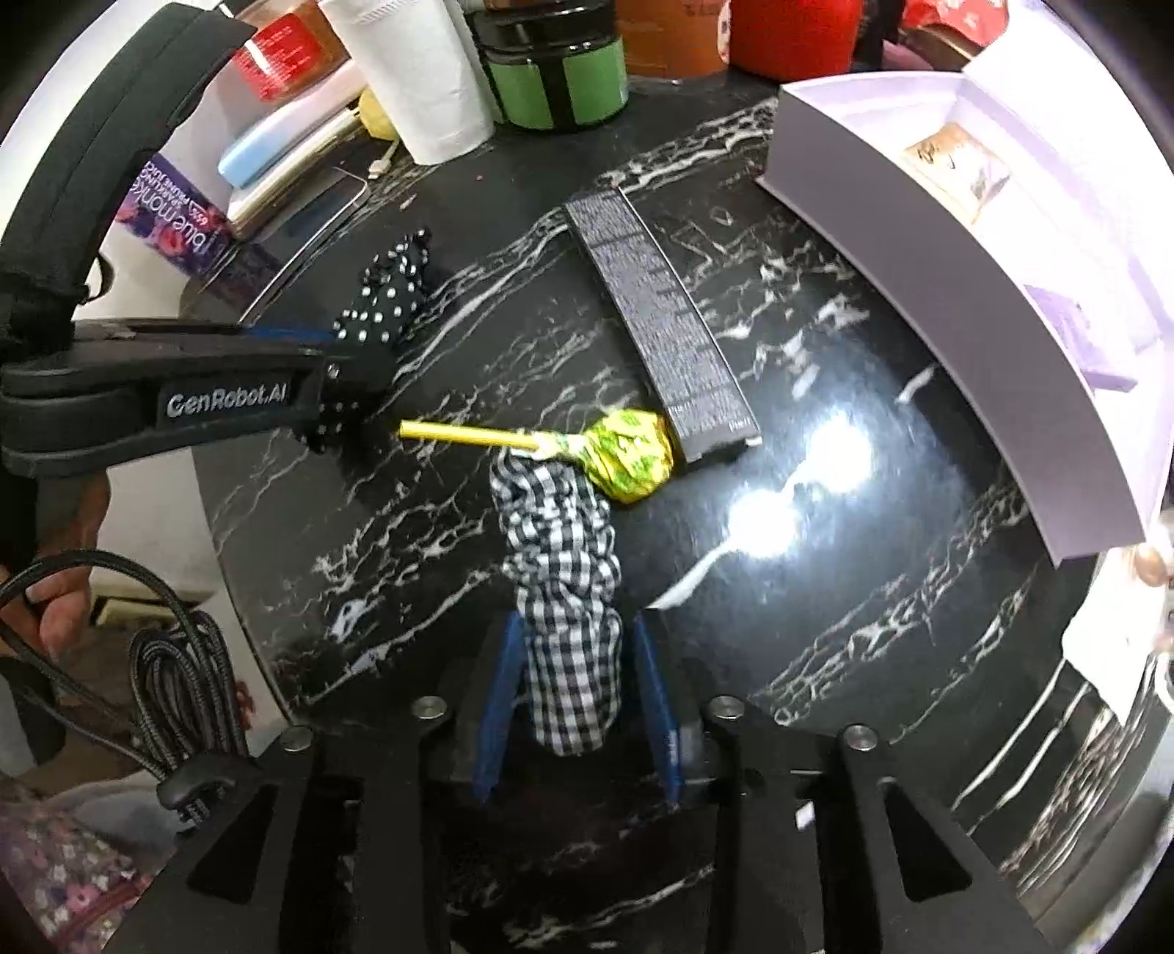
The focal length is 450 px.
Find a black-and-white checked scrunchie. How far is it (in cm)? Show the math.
Position in the image: (560, 564)
Opposite edges: (516, 606), (615, 592)
Size in the image = sqrt((615 - 516)**2 + (606 - 592)**2) = 100 px
Physical size ~ 2.8 cm
Depth = focal length * physical size / size in the image = 450 * 2.8 / 100 = 12.6 cm
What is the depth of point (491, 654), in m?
0.095
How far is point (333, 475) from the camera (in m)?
0.164
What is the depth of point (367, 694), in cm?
14.5
